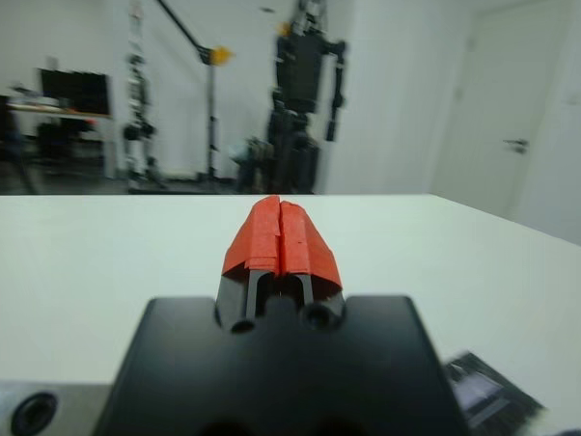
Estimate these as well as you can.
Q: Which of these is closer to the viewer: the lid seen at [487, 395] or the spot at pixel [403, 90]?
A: The lid seen at [487, 395] is closest.
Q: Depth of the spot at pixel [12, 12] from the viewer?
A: Its depth is about 10.5 feet.
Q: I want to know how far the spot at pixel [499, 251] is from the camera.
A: Around 1.7 feet.
